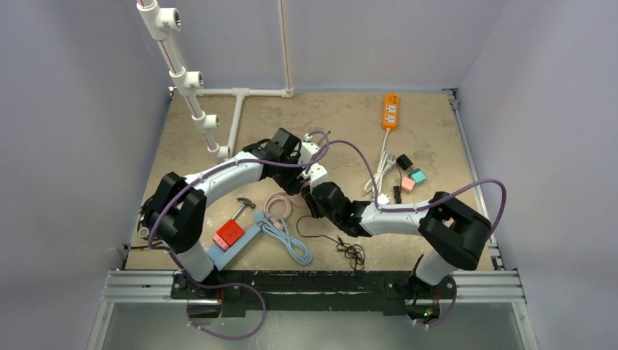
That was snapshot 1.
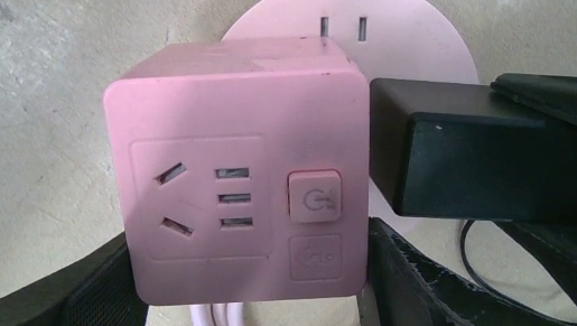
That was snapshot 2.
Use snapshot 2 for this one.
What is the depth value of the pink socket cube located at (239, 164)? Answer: 10.6 cm
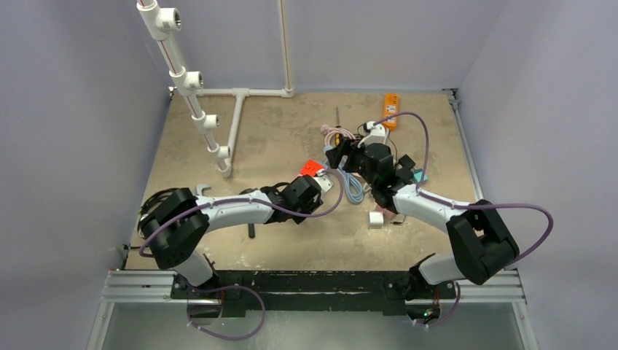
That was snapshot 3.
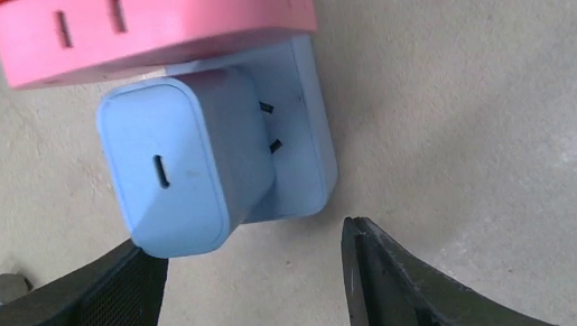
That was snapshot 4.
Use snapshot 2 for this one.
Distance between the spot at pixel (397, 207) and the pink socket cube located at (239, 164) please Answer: 4.9 cm
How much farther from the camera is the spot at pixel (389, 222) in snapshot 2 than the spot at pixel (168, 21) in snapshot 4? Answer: 12.8 cm
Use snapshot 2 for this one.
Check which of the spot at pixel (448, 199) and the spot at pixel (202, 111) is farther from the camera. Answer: the spot at pixel (448, 199)
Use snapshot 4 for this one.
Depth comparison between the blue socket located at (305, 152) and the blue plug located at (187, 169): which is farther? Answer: the blue socket
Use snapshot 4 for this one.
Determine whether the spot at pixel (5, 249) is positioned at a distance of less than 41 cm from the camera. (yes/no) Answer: yes
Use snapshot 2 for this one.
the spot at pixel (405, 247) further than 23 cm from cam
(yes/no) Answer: no
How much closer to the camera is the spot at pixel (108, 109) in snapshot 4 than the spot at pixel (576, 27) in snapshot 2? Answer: 7.5 cm
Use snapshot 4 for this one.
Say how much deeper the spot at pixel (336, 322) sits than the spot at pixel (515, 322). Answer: 11.5 cm
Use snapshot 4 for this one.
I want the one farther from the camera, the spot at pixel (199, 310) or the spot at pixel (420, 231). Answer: the spot at pixel (199, 310)
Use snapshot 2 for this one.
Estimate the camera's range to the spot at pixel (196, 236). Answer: 11.3 cm
